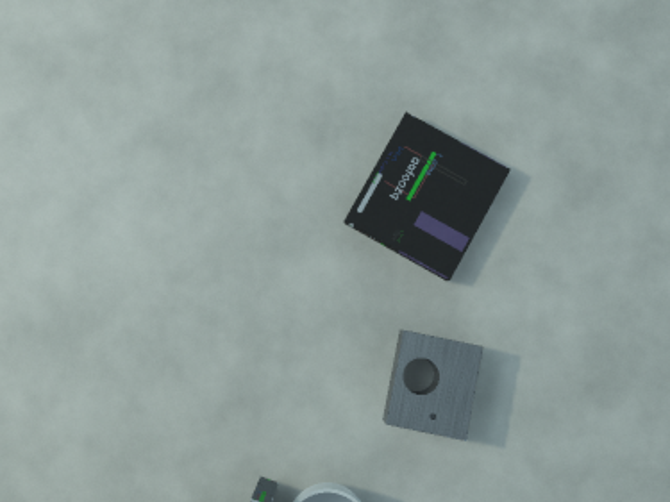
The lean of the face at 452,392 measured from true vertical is 90°.
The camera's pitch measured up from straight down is 4°.
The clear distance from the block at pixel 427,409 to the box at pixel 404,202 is 4.6 cm.
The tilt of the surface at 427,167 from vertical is 90°.
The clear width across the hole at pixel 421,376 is 2.8 cm.
